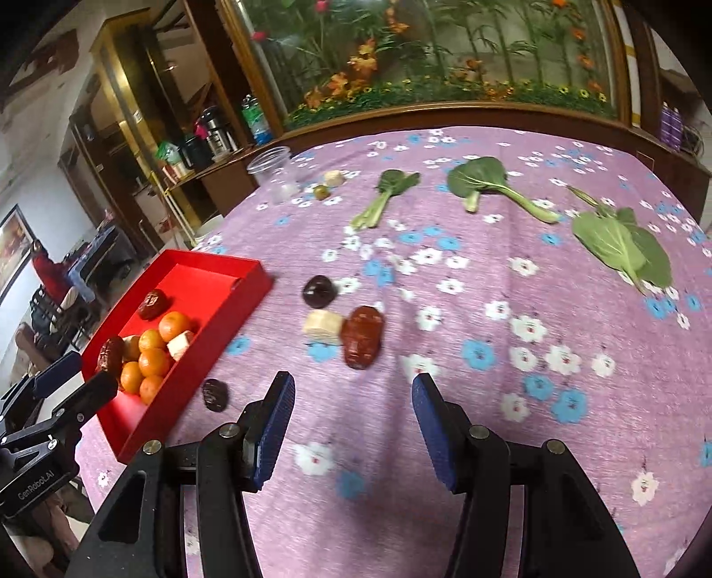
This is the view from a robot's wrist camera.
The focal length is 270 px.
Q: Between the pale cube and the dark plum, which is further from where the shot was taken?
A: the pale cube
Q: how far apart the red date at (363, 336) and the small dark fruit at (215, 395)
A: 12.4 centimetres
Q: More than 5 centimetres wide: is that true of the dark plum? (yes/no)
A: no
